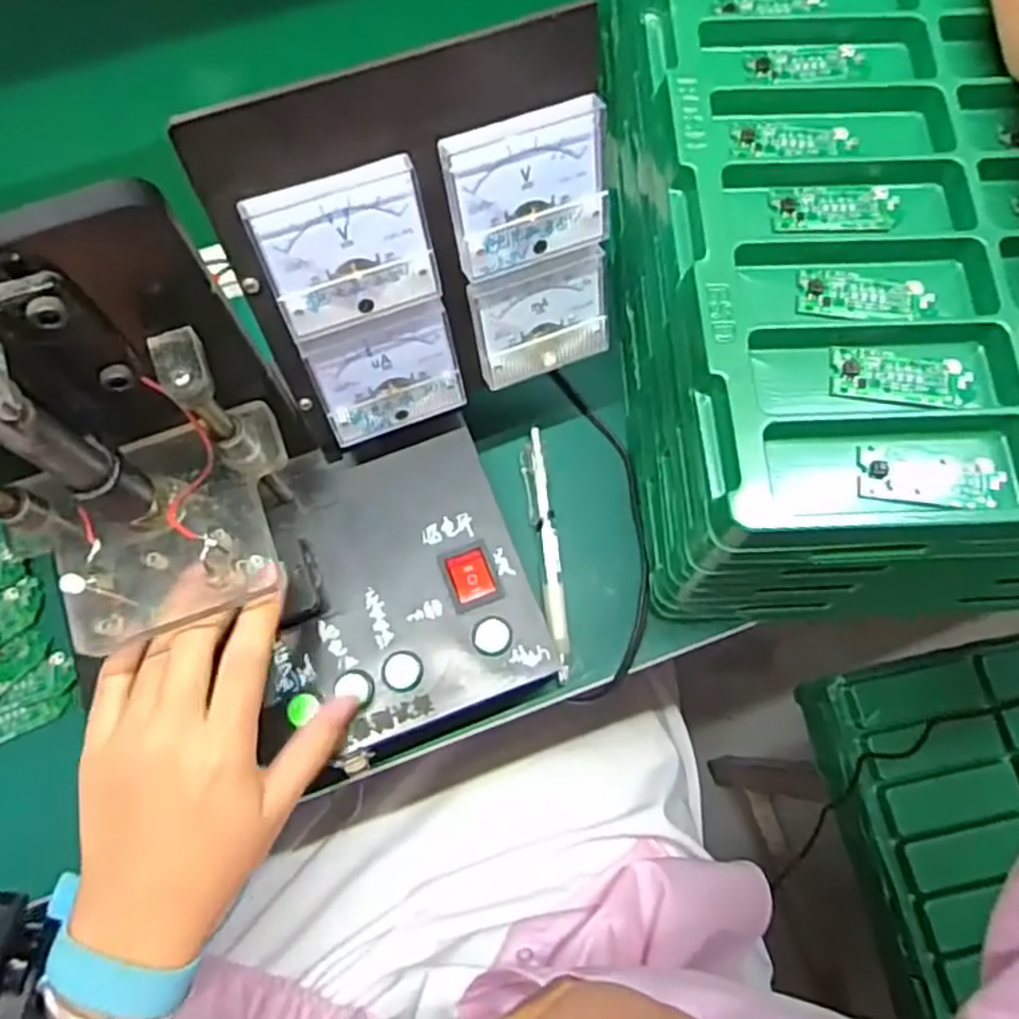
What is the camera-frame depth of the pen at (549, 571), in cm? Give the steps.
Opposite edges: (528, 435), (567, 675)
Actual span across the line of sight ~ 13.6 cm
Span in pixels = sqrt((567 - 528)**2 + (675 - 435)**2) = 243 px
Focal length ~ 750 px
Depth = focal length * actual span / span in pixels = 750 * 13.6 / 243 = 42.0 cm
